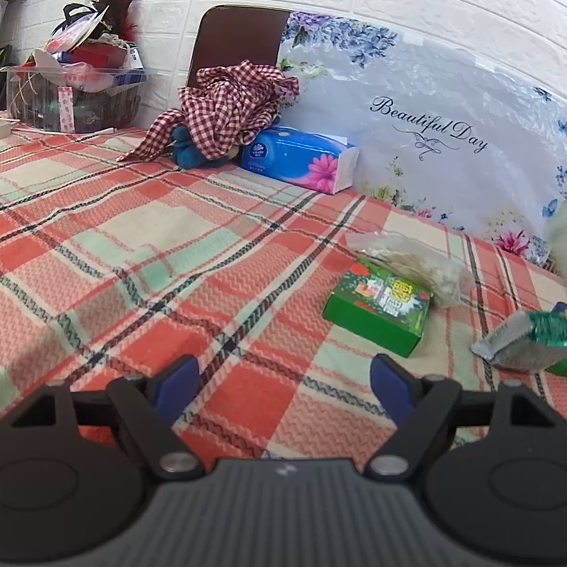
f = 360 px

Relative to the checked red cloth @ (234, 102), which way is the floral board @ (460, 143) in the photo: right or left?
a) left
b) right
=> b
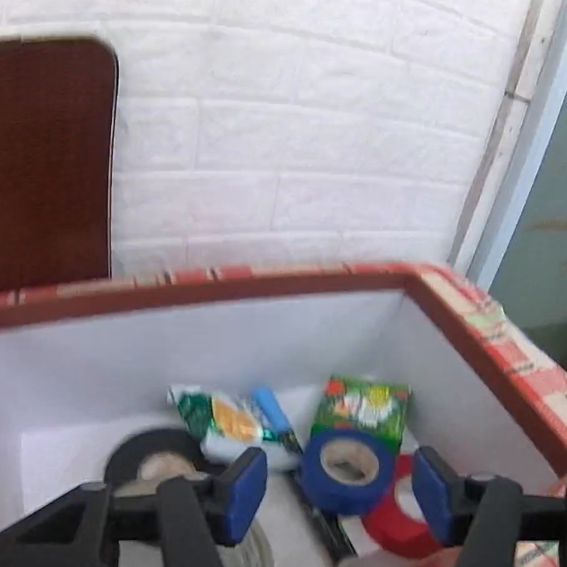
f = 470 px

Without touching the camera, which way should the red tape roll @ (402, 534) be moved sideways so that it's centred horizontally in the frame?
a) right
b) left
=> b
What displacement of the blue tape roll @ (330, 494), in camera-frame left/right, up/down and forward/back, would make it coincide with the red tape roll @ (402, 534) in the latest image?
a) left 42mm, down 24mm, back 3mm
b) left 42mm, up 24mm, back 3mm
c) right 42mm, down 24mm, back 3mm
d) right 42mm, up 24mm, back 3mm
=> c
